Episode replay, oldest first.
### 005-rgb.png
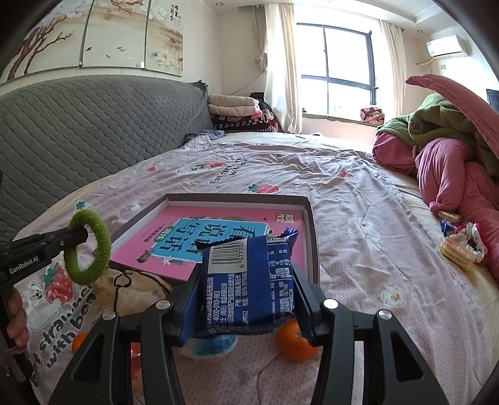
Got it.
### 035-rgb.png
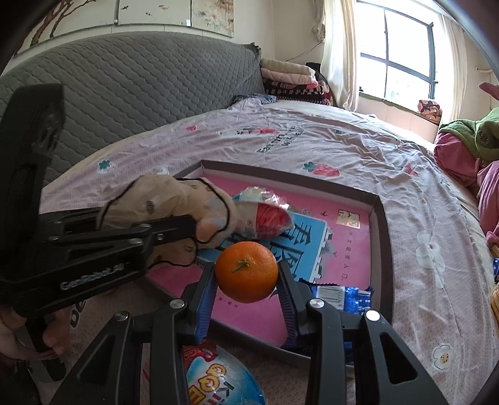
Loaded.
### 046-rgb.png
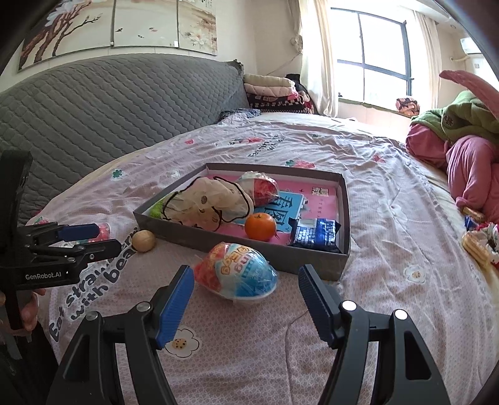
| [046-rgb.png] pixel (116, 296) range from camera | 17.6 centimeters. |
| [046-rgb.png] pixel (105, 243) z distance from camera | 14.9 centimeters. |
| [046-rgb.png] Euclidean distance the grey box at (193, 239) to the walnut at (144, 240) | 7.0 centimeters. |
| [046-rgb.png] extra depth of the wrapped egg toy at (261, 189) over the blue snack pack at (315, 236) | 8.3 centimeters. |
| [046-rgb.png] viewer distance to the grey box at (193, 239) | 22.8 centimeters. |
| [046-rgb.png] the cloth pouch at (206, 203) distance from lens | 20.9 centimeters. |
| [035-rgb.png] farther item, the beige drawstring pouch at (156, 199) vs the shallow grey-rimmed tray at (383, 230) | The shallow grey-rimmed tray. |
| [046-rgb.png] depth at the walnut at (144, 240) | 22.5 centimeters. |
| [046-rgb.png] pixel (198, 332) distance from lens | 14.6 centimeters. |
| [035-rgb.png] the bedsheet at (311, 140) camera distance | 48.3 centimeters. |
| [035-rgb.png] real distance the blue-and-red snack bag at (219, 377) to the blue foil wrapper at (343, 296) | 10.0 centimeters. |
